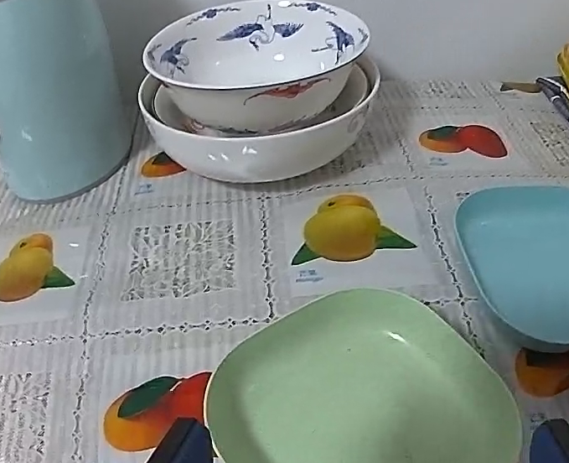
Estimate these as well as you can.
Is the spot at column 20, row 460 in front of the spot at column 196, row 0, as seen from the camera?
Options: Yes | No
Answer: Yes
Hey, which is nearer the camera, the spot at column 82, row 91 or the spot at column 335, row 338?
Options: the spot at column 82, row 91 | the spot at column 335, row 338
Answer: the spot at column 335, row 338
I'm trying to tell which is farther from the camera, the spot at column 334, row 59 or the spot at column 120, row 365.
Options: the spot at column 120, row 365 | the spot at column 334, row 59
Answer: the spot at column 334, row 59
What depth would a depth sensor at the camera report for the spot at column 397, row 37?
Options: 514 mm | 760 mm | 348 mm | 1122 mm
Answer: 514 mm
